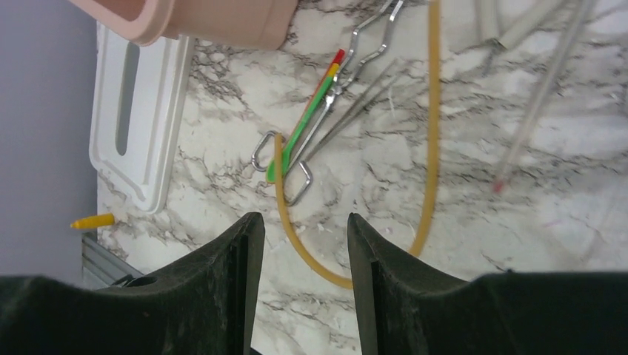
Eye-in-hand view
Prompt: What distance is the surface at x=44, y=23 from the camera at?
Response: About 51.6 cm

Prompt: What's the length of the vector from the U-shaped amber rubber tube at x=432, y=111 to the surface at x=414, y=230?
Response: About 9.5 cm

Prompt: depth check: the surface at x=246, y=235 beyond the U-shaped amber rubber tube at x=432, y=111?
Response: No

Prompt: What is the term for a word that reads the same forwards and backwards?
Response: A palindrome

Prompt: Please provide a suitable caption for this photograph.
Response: A robotic or hand-held gripper is positioned above a marble-patterned surface scattered with tubing, metal tongs and other slender items.

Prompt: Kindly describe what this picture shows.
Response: The picture shows two dark gripper fingers above a marble-patterned surface holding a bent amber tube, a metal tong-like tool, a green and red slender item and several pale rods, with a pink container and a white tray nearby.

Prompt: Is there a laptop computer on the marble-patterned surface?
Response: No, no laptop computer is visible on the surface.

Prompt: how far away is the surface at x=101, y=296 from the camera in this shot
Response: About 4.2 cm

